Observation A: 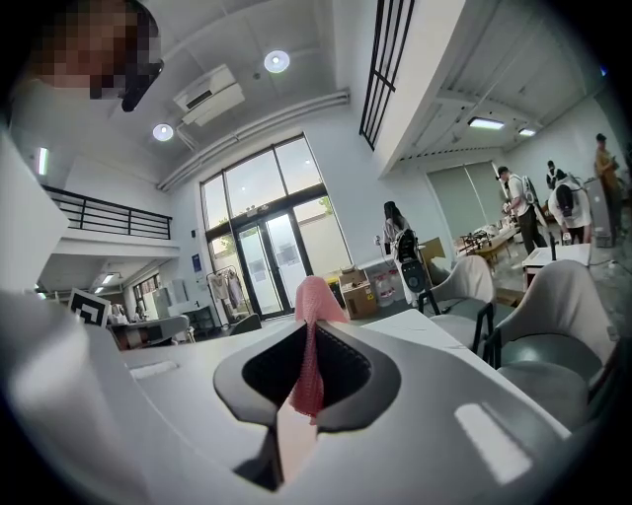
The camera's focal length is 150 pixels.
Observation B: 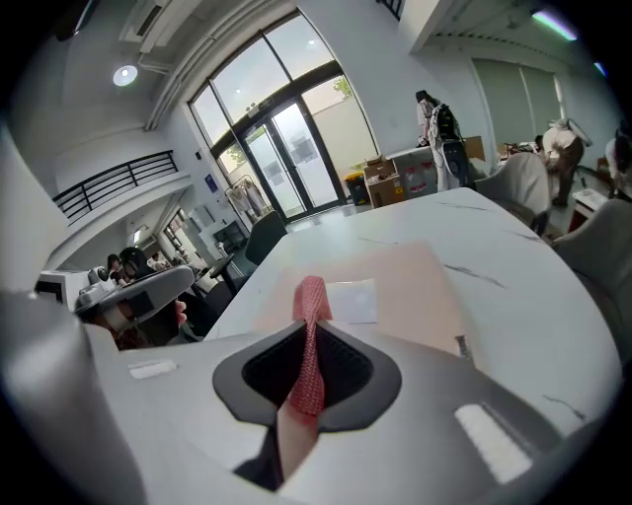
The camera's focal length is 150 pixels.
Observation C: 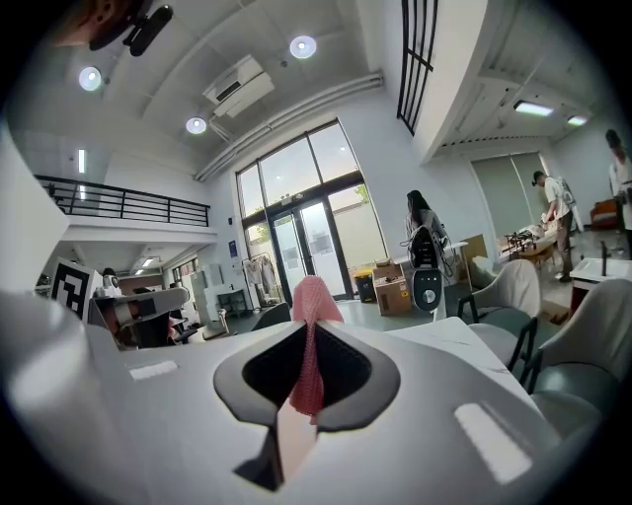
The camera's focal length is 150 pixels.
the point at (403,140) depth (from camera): 2.27 m.
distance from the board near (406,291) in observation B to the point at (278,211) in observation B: 3.44 m.
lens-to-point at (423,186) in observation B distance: 1.70 m.
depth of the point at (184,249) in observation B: 4.47 m.
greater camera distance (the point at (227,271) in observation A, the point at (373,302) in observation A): The point at (227,271) in observation A.
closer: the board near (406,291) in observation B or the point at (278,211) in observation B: The board near (406,291) in observation B.
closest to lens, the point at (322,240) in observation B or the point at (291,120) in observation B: The point at (322,240) in observation B.
